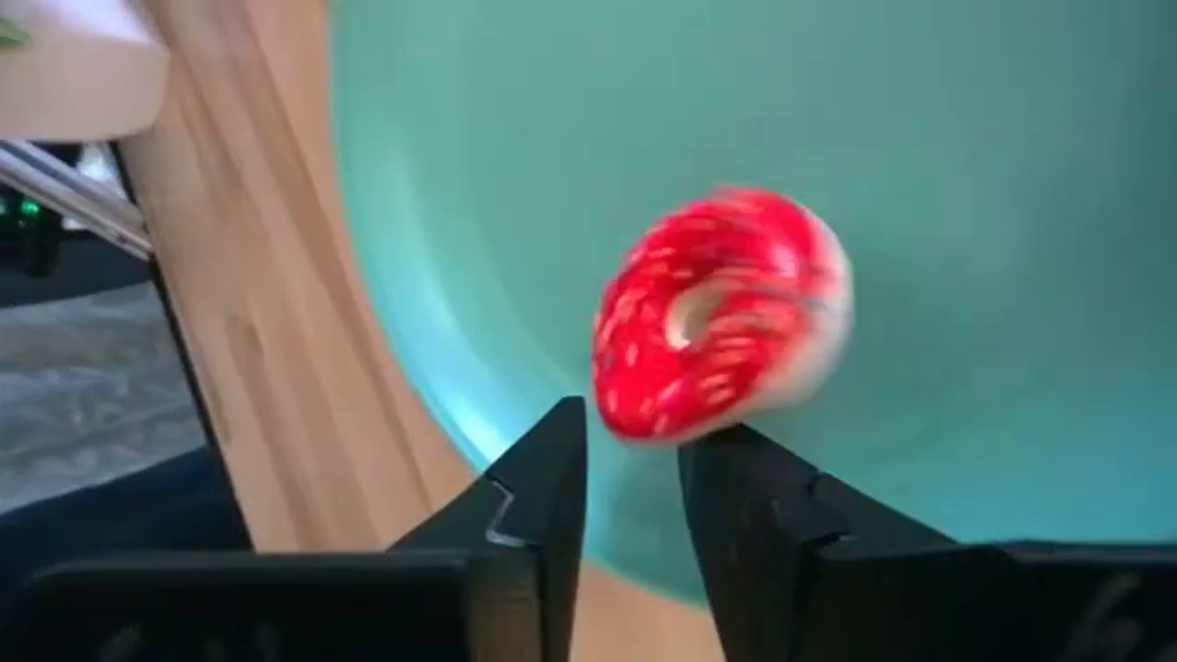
Q1. gripper aperture needed for the tiny red donut seen at (721, 328) in cm? Leave out the unit.
A1. 4.2

Q2. Say the depth of the tiny red donut seen at (721, 328). Use cm. Leave out the unit.
A2. 8.7

